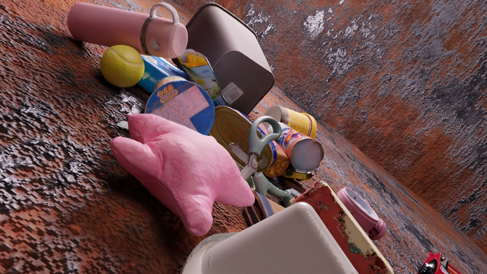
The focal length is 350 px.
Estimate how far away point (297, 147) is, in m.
0.74
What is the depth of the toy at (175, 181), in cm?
40.7
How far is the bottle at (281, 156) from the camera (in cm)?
73.7
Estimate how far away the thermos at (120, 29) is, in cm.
57.1
